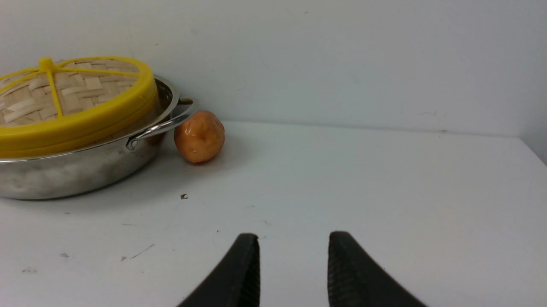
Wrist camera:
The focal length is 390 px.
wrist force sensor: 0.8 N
**Compared with the lid seen at (64, 102), is the surface at (511, 26) farther from the camera?**
yes

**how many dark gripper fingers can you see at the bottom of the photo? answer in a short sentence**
there are two gripper fingers.

**How far away does the surface at (57, 162) sit from the point where this was shot? No need to be exact.**
0.38 metres

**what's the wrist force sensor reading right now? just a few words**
0.8 N

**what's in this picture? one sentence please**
a metal pot topped with a yellow-rimmed woven cover sits on a white table next to a roundish orange-brown object, with dark gripper fingers at the bottom edge.

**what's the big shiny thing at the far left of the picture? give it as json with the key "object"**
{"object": "metal pot"}

